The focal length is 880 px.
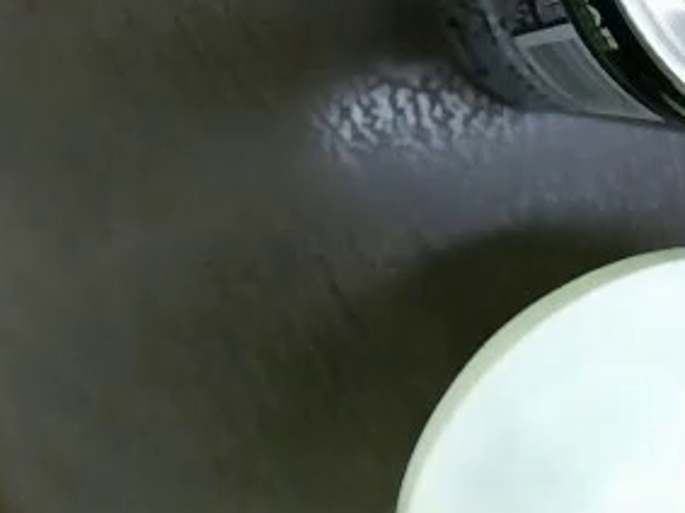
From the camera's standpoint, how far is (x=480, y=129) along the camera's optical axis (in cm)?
18.9

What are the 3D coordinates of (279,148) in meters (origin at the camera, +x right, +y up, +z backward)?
(-0.014, 0.023, -0.188)

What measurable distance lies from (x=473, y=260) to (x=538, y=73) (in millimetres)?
79

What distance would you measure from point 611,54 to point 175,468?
0.155m

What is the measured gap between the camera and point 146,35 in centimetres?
18.2

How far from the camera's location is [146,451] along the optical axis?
0.661ft

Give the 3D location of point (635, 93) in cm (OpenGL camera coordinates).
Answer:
(3.0, 1.7, -8.6)

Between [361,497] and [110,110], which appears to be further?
[361,497]

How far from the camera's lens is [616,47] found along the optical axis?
0.260 ft

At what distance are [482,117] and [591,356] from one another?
2.31 inches

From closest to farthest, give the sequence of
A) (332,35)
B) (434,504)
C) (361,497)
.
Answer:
(434,504), (332,35), (361,497)

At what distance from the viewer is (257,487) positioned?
204mm

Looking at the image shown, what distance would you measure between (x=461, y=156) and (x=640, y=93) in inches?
4.17

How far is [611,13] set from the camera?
0.246 ft

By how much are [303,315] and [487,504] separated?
0.058 m

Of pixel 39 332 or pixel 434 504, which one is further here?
pixel 39 332

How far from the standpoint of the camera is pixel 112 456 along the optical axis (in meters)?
0.202

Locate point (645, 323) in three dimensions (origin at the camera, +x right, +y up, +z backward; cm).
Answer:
(5.7, -1.3, -15.8)

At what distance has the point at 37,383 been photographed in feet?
0.648

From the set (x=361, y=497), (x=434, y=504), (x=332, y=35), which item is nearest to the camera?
(x=434, y=504)

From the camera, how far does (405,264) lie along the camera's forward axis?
0.194 m

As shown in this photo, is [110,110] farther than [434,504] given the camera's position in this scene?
Yes

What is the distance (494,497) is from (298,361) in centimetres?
5.5
